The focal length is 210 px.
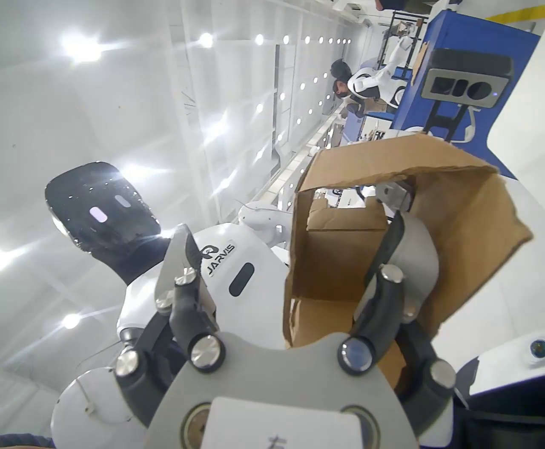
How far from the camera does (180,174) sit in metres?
4.010

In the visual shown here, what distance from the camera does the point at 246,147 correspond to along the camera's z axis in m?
5.199

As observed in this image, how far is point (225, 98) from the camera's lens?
4.216 m

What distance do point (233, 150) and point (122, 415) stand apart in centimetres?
511.2

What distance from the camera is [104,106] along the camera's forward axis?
269.1 cm

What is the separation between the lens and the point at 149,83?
3.037 meters

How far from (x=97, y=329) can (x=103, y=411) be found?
4.639 meters

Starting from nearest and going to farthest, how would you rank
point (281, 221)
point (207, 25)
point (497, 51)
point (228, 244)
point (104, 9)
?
1. point (228, 244)
2. point (281, 221)
3. point (497, 51)
4. point (104, 9)
5. point (207, 25)

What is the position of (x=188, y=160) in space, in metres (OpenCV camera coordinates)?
(-1.838, -1.083, 4.053)

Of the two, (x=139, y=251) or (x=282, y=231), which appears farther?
(x=282, y=231)

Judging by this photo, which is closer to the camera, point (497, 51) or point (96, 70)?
point (497, 51)

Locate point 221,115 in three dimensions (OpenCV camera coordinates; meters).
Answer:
(-1.254, -2.116, 4.291)

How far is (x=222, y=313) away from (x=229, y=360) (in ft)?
0.976

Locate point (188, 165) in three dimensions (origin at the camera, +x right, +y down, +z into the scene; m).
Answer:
(-1.853, -0.988, 4.089)

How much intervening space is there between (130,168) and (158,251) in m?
3.726

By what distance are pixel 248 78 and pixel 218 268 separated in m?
5.258

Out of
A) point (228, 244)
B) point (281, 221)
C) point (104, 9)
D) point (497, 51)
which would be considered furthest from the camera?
point (104, 9)

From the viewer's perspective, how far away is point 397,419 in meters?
0.045

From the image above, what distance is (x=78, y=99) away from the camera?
2.415m

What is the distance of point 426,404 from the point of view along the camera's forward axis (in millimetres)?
59

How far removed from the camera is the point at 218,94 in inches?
160.00

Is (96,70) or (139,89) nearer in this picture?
(96,70)

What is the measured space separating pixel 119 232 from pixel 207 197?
4.556 metres
